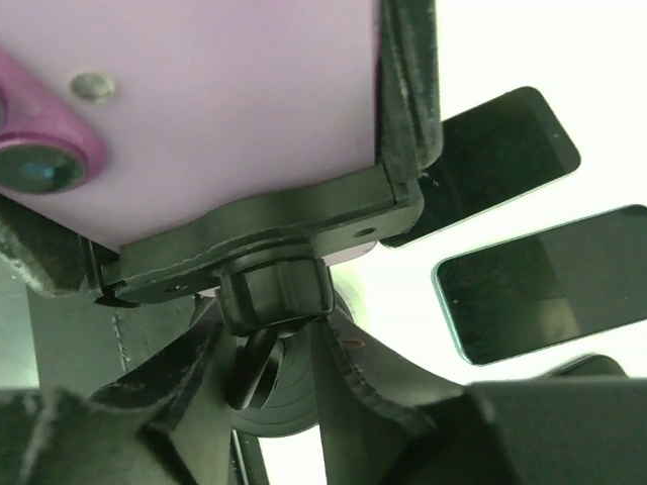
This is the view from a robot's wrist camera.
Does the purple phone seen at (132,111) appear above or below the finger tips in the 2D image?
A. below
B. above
B. above
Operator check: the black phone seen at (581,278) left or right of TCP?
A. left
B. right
B. right
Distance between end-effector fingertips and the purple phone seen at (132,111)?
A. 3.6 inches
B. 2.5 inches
A. 3.6 inches
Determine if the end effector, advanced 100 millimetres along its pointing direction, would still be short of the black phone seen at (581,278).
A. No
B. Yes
A. No
